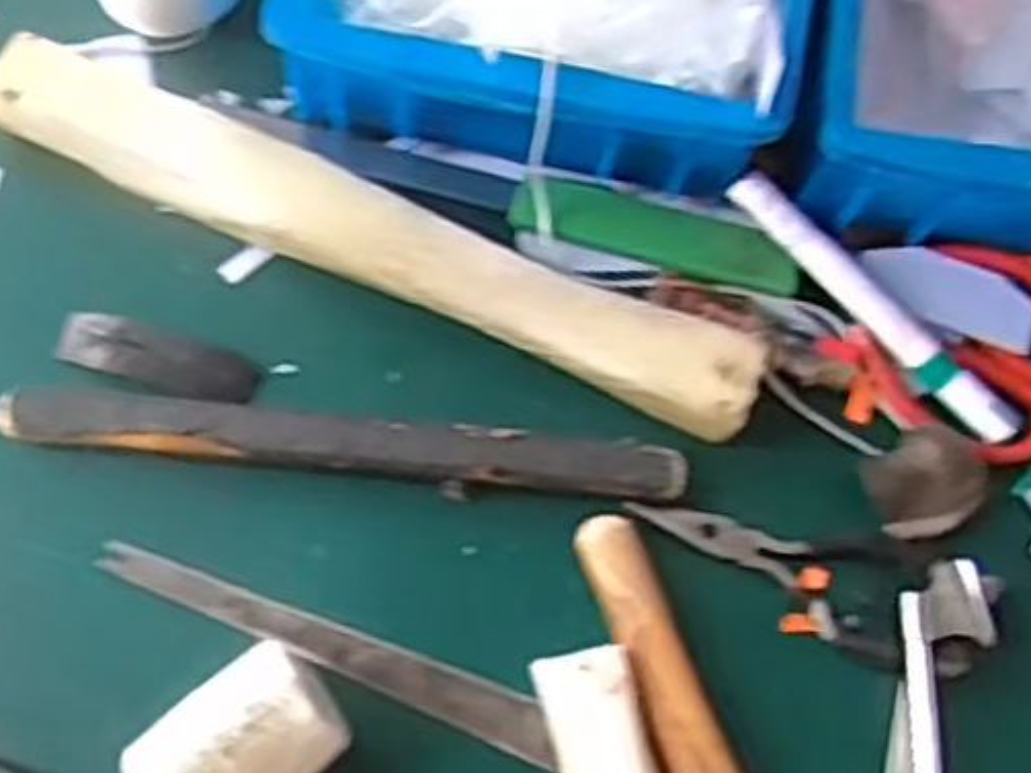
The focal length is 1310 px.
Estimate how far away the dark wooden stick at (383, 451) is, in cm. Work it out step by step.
Opposite edges: (0, 409), (690, 475)
Actual span ≈ 27.8 cm
Apparent span = √((690 - 0)² + (475 - 409)²) = 693 px
Distance = focal length × actual span / apparent span = 1310 × 27.8 / 693 = 52.6 cm
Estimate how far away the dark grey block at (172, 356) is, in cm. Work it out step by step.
Opposite edges: (60, 329), (257, 389)
Actual span ≈ 8.5 cm
Apparent span = √((257 - 60)² + (389 - 329)²) = 206 px
Distance = focal length × actual span / apparent span = 1310 × 8.5 / 206 = 54.1 cm
